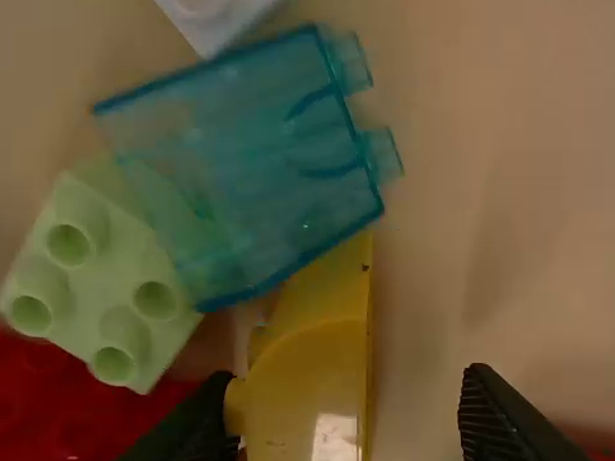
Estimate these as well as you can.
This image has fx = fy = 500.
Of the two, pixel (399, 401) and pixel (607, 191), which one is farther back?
pixel (399, 401)
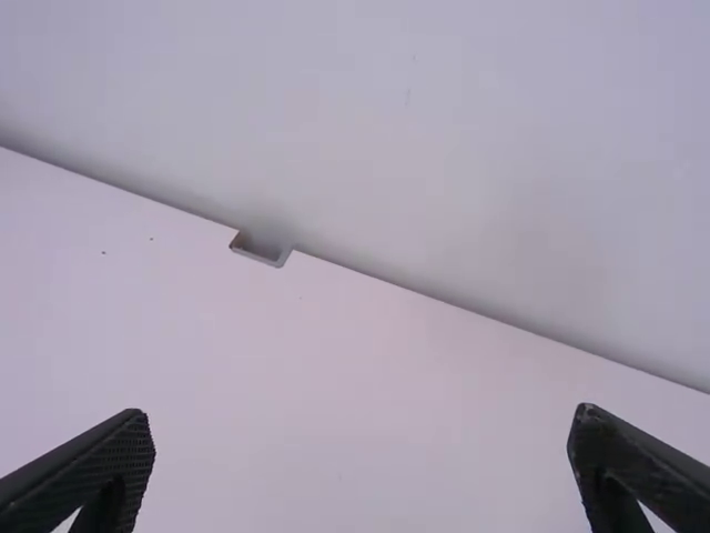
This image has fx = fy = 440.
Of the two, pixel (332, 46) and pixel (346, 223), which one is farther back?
pixel (346, 223)
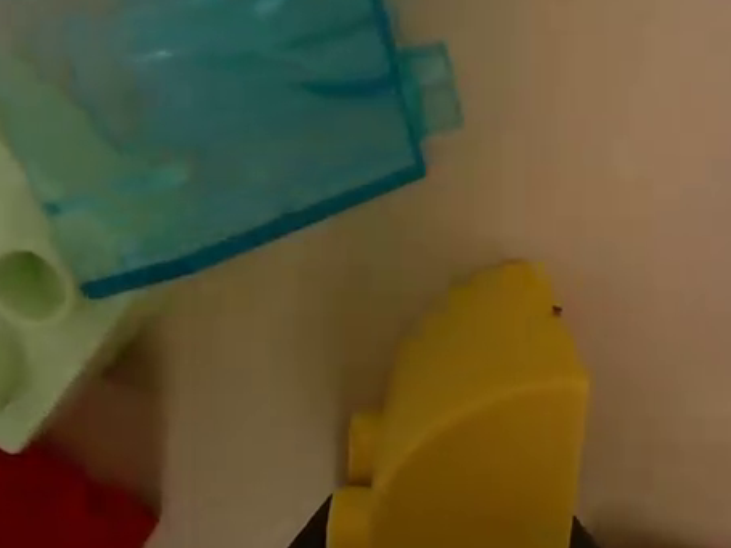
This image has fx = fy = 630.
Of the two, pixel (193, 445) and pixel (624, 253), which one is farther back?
pixel (193, 445)
